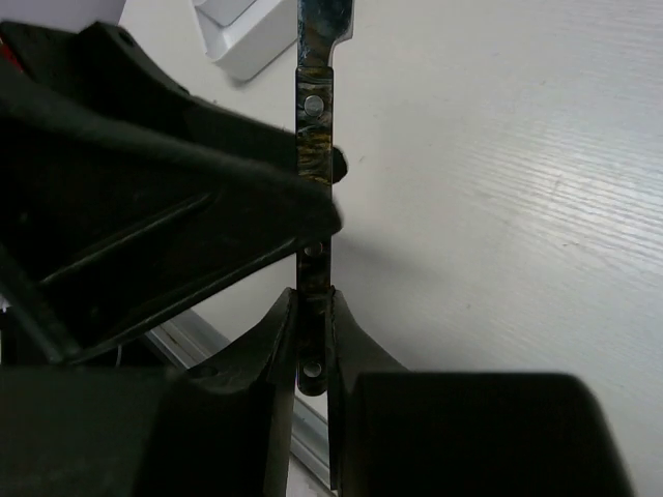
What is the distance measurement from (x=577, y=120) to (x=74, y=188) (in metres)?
0.279

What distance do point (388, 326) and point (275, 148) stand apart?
179 mm

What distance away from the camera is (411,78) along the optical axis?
0.319 metres

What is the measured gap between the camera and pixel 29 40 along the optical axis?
5.47 inches

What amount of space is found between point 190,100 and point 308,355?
11.7cm

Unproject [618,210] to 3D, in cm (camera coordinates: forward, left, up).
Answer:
(24.0, -17.2, 2.6)

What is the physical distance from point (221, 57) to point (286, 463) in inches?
14.90

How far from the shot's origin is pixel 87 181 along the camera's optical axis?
0.109 m

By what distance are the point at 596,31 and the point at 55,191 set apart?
311mm

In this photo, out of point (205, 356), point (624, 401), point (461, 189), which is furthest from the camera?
point (205, 356)

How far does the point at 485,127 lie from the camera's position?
0.286 meters

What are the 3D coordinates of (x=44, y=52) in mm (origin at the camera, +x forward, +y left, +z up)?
(143, 103, 72)

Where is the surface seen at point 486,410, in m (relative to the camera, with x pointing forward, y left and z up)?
(0.032, -0.012, -0.012)

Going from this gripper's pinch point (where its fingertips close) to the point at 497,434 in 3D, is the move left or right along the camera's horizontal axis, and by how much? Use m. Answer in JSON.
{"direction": "right", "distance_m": 0.019}

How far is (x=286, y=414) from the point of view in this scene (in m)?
0.089

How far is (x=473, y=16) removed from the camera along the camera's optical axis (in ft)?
0.979

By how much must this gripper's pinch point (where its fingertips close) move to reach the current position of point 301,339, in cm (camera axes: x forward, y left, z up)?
(-1.5, 0.4, -1.1)

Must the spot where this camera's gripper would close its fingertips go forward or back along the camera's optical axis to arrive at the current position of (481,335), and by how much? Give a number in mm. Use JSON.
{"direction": "forward", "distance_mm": 123}

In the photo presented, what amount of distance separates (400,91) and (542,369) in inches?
8.97

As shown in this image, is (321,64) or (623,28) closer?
(321,64)

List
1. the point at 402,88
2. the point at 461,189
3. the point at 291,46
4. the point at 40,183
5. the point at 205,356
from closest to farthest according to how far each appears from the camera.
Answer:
the point at 40,183, the point at 461,189, the point at 402,88, the point at 291,46, the point at 205,356

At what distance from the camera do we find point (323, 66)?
0.127 m

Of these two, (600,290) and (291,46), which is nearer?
(600,290)

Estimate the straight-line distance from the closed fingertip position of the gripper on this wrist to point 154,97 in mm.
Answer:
108

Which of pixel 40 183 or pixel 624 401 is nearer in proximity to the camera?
pixel 40 183

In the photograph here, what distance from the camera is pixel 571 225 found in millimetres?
252

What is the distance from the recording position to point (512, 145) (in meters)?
0.275
